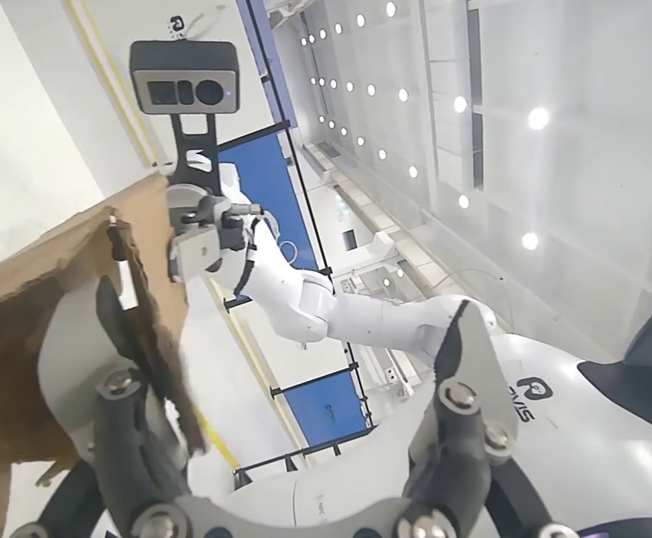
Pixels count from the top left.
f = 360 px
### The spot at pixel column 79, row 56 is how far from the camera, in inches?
Roughly 83in from the viewpoint.

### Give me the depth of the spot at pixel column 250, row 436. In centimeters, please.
Close to 288cm.

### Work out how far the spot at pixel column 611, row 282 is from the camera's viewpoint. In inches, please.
It's about 166in away.

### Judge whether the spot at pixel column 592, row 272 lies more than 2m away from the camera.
yes

